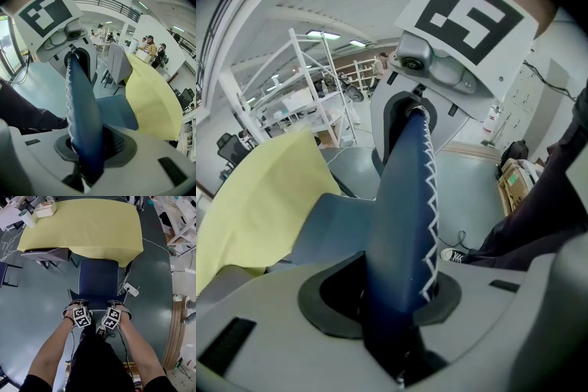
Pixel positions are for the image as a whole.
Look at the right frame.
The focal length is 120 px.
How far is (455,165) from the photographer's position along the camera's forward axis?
1265 mm

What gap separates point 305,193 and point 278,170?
170 mm

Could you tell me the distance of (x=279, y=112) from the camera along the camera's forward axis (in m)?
1.087

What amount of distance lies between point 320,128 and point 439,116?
1854 millimetres

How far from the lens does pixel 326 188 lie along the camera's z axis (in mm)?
584

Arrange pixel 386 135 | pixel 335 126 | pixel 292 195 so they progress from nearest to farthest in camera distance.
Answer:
pixel 386 135 < pixel 292 195 < pixel 335 126

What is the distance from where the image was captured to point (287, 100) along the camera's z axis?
2.813 feet

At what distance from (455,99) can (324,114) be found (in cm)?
170.0

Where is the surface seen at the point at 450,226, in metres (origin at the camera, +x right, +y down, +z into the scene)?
(0.479, 0.251, 0.896)

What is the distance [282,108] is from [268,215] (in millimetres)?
2159

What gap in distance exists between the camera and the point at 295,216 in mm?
389

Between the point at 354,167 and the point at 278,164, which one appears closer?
the point at 278,164

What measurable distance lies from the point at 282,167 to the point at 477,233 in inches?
51.02

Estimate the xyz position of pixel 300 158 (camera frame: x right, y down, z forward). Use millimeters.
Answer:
(-380, -161, 381)

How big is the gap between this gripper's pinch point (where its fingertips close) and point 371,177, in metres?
1.156

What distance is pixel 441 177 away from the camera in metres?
1.181

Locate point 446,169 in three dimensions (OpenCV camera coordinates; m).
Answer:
(0.618, -0.291, 1.245)

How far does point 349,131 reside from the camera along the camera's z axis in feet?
6.964

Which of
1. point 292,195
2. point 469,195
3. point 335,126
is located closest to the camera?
point 292,195

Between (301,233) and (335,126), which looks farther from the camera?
(335,126)

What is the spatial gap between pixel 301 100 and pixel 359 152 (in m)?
1.081

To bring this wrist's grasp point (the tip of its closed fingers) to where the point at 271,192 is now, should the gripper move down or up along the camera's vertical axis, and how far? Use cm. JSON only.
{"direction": "up", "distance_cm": 6.0}

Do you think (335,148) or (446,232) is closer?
(446,232)

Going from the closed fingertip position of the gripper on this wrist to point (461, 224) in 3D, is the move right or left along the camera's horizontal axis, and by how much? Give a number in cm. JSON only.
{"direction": "right", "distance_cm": 58.5}

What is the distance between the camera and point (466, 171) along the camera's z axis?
120.2cm

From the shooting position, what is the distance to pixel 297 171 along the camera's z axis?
0.377 metres

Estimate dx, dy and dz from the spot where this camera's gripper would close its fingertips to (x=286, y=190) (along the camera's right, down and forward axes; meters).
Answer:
(-0.393, -0.071, 0.221)
